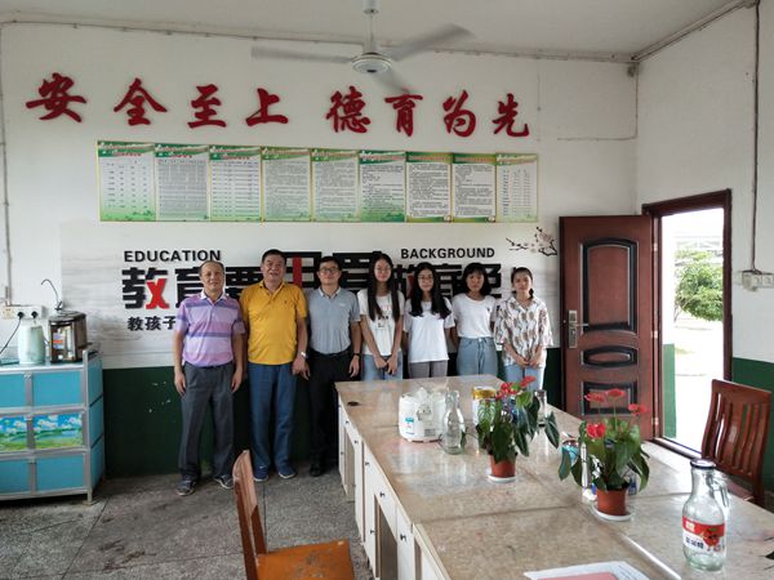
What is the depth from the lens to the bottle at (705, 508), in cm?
143.5
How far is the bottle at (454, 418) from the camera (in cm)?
234.4
